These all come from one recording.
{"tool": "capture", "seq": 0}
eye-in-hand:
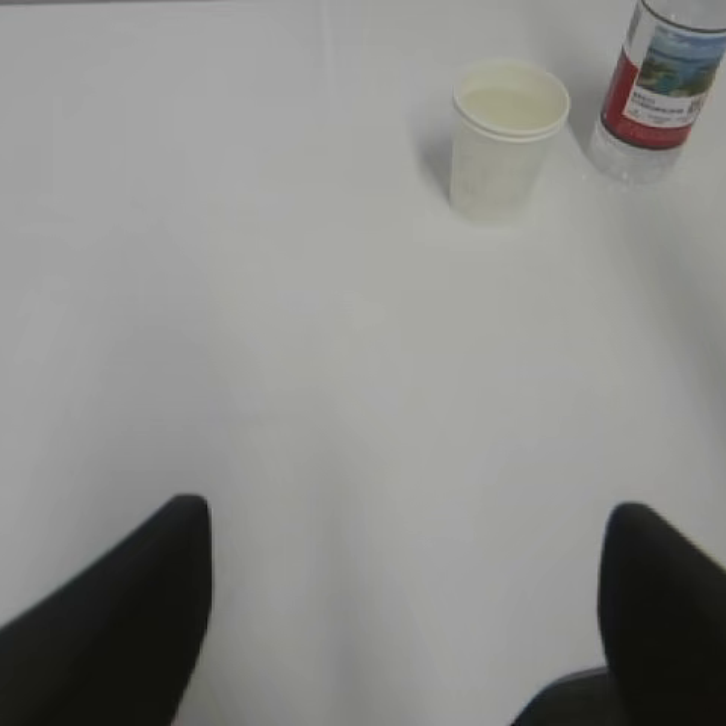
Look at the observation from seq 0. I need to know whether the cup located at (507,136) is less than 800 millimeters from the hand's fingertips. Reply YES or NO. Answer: YES
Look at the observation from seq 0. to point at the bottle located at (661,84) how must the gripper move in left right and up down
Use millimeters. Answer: 158 millimeters right, 53 millimeters up
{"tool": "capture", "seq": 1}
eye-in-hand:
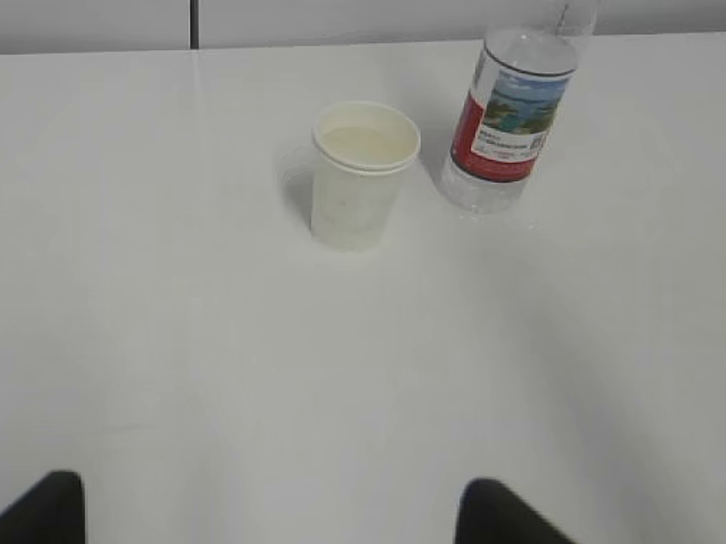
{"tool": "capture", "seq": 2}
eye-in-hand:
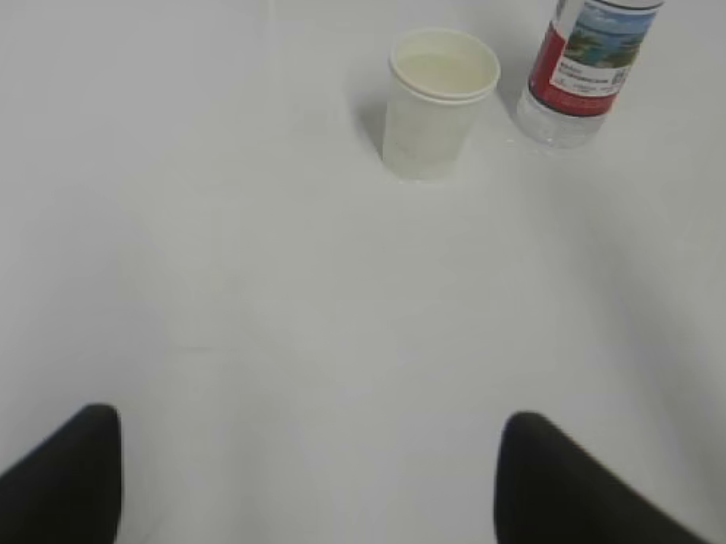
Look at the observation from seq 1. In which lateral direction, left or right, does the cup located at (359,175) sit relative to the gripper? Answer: right
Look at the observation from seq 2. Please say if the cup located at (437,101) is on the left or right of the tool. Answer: right
